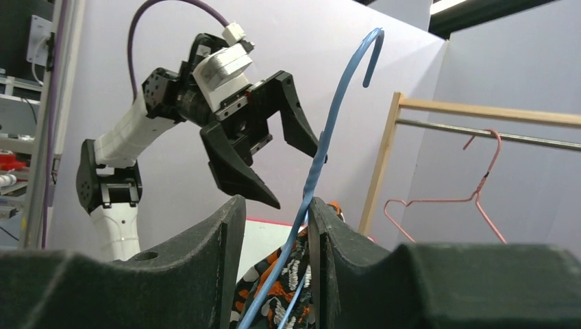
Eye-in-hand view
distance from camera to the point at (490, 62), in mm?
The point at (490, 62) sits about 861 mm away.
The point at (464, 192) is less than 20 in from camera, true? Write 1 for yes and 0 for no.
0
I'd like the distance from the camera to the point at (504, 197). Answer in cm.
The point at (504, 197) sits about 74.8 cm away.
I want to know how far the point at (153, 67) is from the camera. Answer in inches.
Maybe 28.4 in.
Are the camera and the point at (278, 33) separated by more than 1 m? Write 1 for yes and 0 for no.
0
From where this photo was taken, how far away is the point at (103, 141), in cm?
Its depth is about 53.1 cm.
